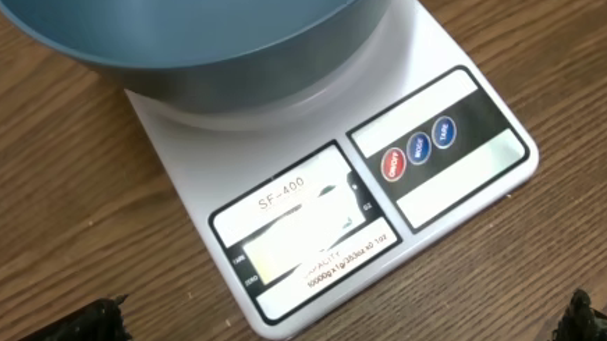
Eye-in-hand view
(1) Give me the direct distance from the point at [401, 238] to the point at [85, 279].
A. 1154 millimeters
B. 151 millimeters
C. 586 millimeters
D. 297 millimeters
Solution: B.
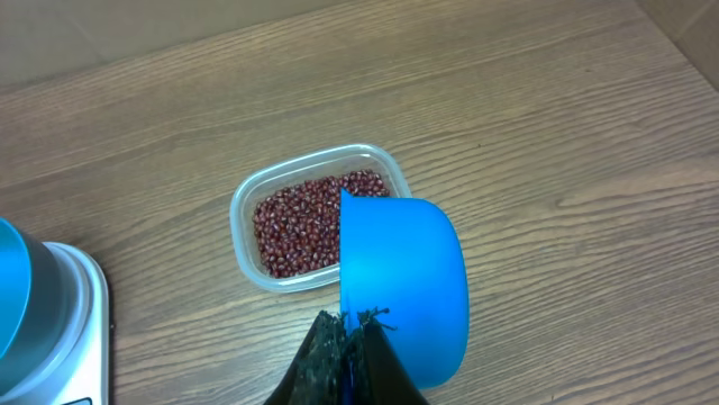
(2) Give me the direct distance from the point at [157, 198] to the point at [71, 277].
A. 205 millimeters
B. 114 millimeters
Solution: B.
